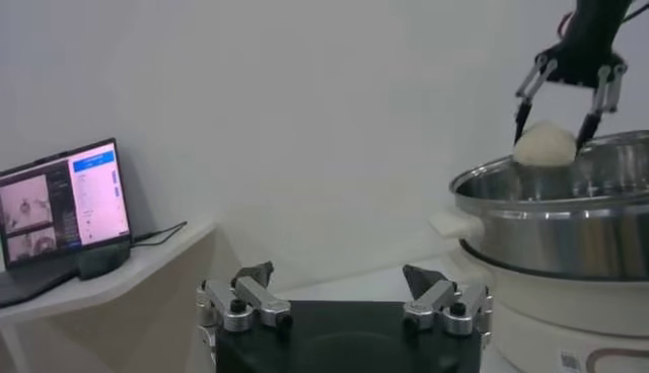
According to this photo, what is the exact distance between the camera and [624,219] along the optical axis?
0.834ft

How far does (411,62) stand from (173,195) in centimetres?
61.9

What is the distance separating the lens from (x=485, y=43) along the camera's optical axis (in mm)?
657

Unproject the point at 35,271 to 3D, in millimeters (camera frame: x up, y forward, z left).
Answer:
(-176, 702, 617)

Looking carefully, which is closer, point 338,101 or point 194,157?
point 338,101

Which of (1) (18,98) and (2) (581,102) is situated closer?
(2) (581,102)

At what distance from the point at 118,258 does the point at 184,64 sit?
1.417ft

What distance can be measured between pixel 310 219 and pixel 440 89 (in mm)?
397

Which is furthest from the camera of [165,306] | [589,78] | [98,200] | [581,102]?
[165,306]

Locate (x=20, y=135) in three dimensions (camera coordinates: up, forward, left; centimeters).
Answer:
(13.0, 81.5, 75.4)

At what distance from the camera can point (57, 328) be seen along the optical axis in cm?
91.6

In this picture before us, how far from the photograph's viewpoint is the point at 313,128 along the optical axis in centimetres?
73.4

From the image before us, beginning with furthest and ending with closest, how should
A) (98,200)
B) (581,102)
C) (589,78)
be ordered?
1. (98,200)
2. (581,102)
3. (589,78)

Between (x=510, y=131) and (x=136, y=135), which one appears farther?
(x=136, y=135)

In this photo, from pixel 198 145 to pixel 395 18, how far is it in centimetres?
51.0

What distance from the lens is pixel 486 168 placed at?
49.0 centimetres

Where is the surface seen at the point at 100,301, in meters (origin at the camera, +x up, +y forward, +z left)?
(-0.163, 0.473, 0.323)

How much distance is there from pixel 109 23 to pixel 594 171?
971 millimetres

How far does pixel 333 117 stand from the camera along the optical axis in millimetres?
724

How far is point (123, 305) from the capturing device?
878 millimetres

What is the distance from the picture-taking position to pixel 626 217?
253 millimetres

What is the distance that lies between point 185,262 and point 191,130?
0.328 meters

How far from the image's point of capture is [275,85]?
72.5cm
